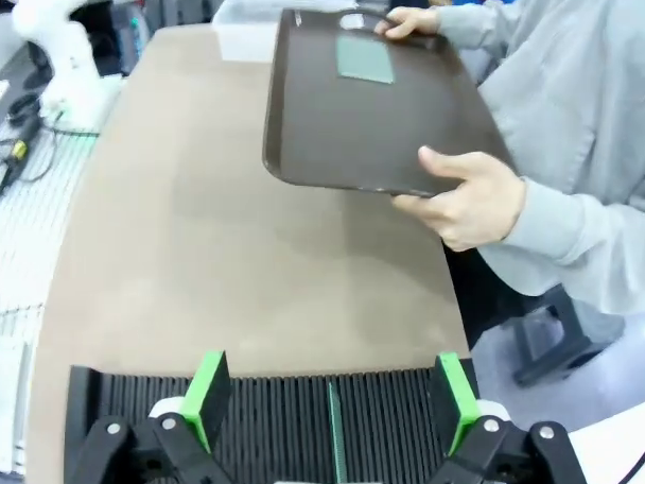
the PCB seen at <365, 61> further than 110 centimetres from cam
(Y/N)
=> N
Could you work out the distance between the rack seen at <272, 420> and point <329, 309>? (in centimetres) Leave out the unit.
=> 16.3
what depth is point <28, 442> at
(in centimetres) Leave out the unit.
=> 33.4
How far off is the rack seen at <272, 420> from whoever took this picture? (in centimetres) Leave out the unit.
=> 38.7
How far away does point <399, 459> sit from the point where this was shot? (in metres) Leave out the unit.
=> 0.370
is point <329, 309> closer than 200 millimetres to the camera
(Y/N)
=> N
